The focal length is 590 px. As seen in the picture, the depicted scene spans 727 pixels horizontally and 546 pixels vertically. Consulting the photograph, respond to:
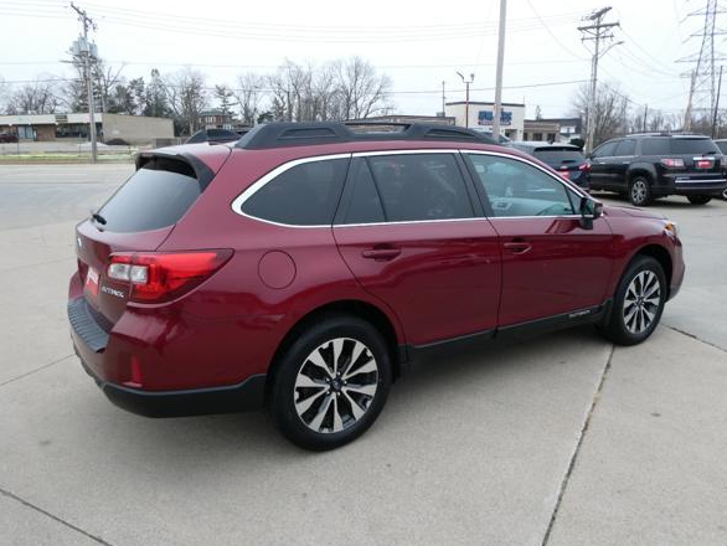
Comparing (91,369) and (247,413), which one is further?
(247,413)

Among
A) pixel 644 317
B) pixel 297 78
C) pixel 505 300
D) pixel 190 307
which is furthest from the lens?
pixel 297 78

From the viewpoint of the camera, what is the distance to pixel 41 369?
170 inches

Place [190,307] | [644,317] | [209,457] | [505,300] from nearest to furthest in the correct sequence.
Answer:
[190,307] → [209,457] → [505,300] → [644,317]

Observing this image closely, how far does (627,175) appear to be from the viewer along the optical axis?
1451 centimetres

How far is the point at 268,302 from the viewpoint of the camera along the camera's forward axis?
2.82 metres

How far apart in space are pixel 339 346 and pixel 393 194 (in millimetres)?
934

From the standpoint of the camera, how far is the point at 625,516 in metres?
2.70

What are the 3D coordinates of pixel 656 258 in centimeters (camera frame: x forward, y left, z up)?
(491, -241, 12)

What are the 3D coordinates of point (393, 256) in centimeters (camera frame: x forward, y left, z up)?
(325, -17, 9)

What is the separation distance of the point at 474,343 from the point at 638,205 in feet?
40.5

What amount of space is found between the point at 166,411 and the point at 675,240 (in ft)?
13.9

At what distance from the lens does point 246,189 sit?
293 cm

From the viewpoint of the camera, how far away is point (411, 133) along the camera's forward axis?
368 cm

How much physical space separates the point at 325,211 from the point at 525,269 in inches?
59.2

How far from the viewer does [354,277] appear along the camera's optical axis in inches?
121

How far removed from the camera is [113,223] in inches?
125

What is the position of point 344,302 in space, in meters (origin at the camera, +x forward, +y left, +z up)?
(3.14, 0.10, -0.15)

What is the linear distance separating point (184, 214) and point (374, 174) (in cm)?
109

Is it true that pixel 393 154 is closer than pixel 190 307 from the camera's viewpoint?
No

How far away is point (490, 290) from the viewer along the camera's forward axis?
3727 millimetres

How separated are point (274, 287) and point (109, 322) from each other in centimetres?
84
